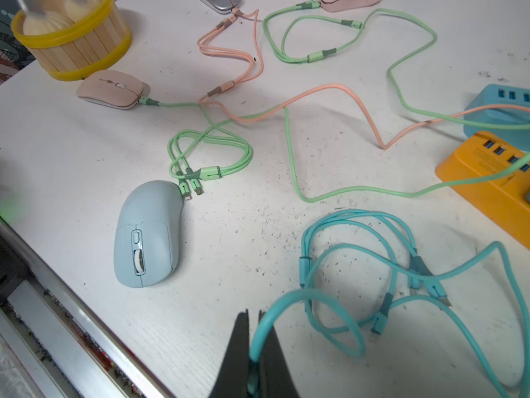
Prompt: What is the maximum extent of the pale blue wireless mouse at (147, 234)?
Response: 4.0 inches

